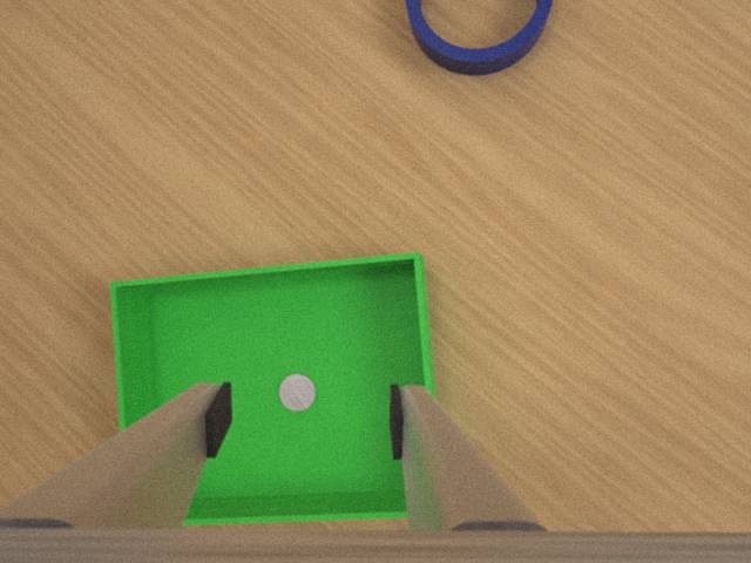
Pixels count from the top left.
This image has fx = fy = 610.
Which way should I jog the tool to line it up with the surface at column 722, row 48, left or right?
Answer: right
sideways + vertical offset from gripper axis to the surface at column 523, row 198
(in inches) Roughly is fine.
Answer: right: 5 inches, then up: 1 inch
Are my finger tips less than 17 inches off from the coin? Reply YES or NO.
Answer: YES
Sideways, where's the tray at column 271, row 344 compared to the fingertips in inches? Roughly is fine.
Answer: left: 2 inches
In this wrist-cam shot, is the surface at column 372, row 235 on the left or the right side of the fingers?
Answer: right
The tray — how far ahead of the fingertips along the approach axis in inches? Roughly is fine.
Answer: 11 inches
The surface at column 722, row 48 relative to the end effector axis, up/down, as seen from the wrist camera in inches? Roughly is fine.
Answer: up: 5 inches
